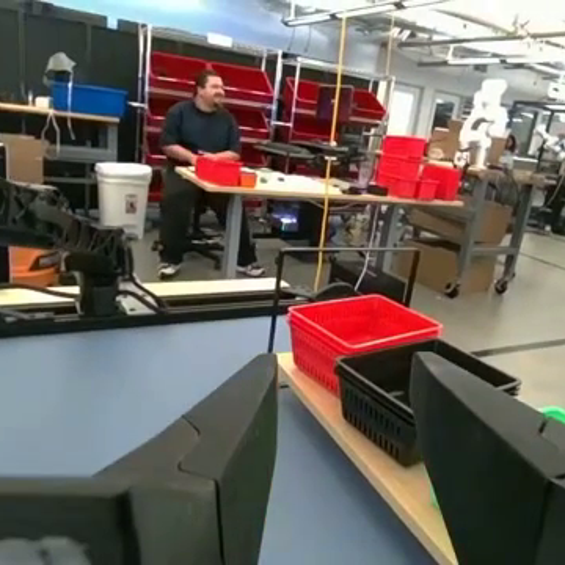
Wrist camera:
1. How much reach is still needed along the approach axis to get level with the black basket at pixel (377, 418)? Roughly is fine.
28 cm
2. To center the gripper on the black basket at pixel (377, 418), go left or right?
right
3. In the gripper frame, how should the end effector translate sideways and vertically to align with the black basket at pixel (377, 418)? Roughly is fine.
right: 6 cm, down: 21 cm
